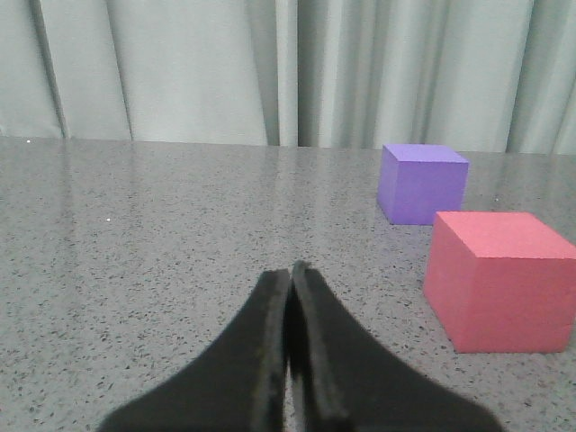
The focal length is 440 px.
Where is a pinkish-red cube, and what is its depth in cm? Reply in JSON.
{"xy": [500, 281], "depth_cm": 22.7}
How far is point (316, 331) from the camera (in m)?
0.08
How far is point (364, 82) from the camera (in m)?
0.65
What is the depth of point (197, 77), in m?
0.62
